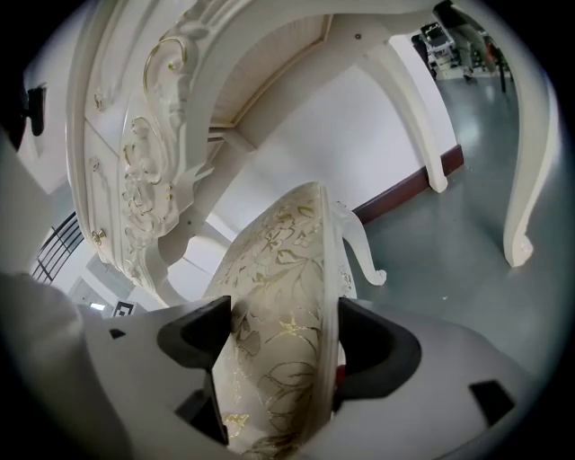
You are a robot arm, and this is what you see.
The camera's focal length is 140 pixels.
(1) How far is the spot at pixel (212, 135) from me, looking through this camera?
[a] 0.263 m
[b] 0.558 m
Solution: a
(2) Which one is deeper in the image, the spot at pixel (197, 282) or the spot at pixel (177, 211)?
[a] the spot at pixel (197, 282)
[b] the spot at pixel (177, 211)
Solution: a
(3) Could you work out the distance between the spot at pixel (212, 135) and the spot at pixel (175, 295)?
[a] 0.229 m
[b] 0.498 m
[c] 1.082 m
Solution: b
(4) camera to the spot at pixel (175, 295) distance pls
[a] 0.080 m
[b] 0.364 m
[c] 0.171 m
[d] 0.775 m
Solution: b
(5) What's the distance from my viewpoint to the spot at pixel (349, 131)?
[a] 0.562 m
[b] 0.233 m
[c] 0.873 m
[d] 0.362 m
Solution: d
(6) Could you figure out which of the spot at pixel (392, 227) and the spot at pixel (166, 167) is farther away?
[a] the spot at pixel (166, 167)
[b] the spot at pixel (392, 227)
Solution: b
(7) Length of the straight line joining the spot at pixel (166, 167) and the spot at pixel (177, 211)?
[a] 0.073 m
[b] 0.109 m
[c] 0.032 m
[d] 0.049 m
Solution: d
